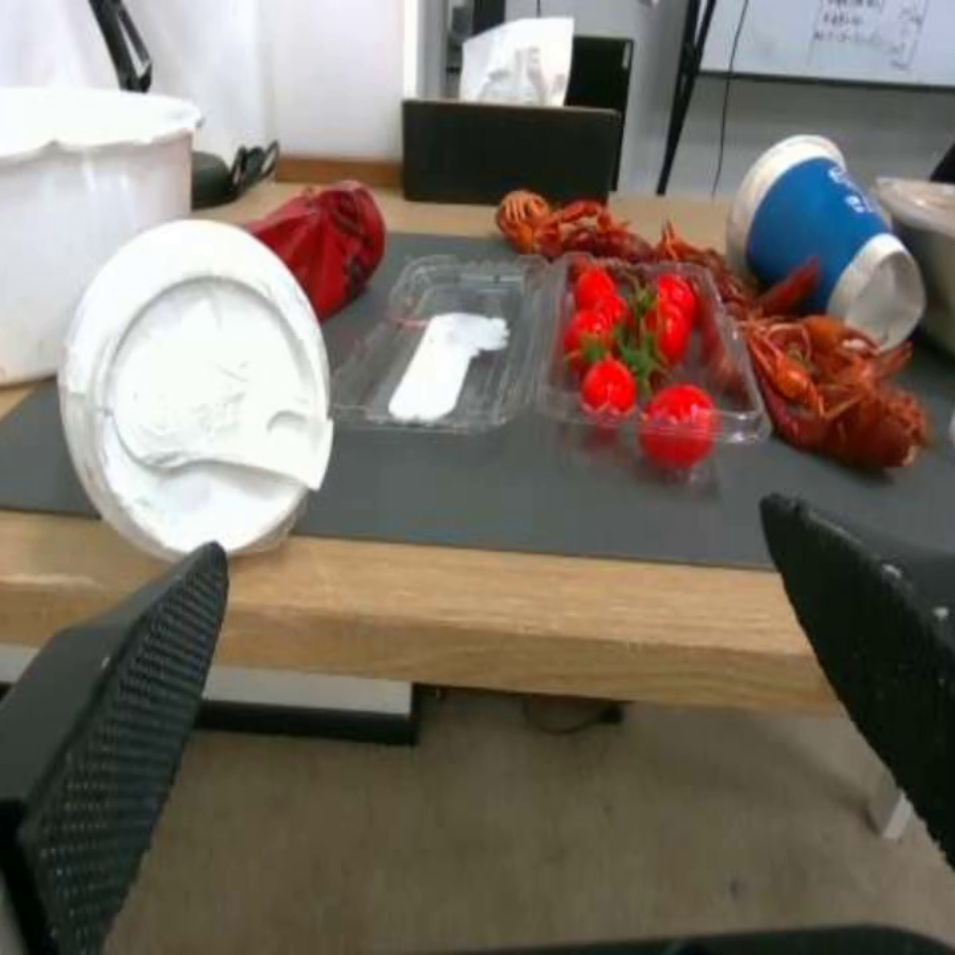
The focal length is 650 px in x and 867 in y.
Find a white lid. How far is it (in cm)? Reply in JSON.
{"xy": [195, 373], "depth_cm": 20.6}
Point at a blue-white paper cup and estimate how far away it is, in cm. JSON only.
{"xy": [796, 210], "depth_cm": 42.1}
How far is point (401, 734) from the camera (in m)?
1.18
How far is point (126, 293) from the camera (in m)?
0.20
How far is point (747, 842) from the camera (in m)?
1.06
